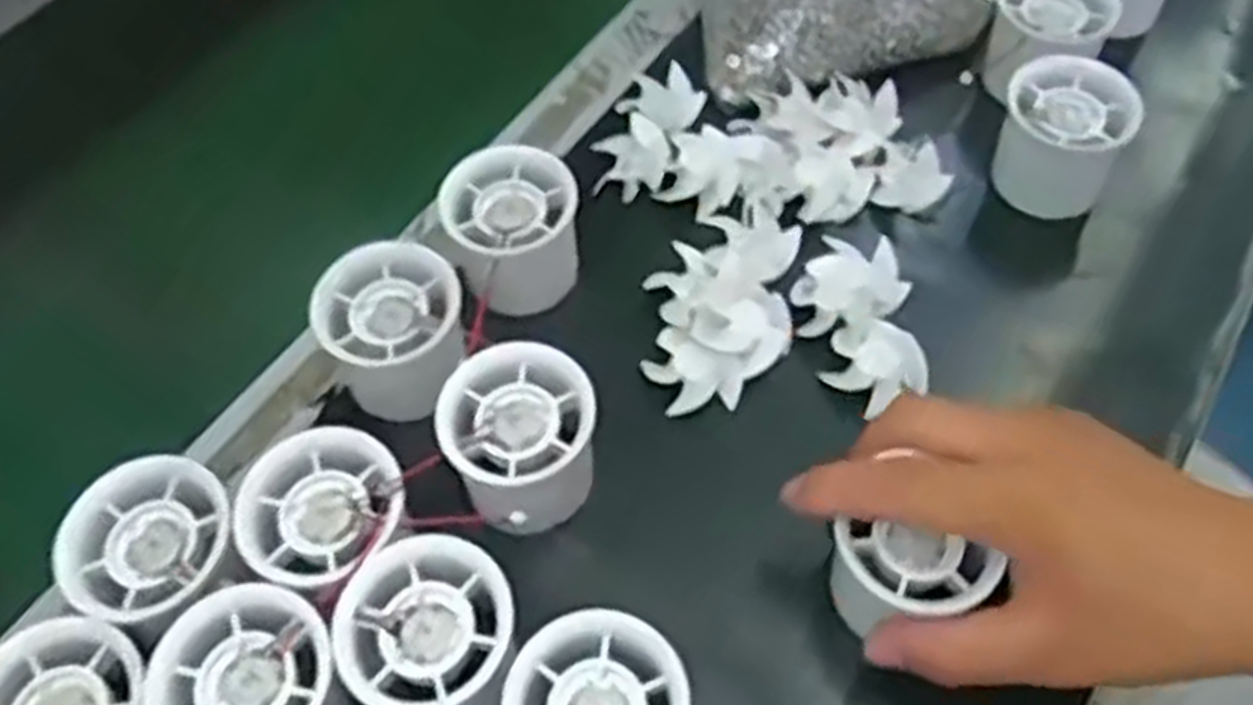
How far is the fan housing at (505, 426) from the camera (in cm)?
42.5
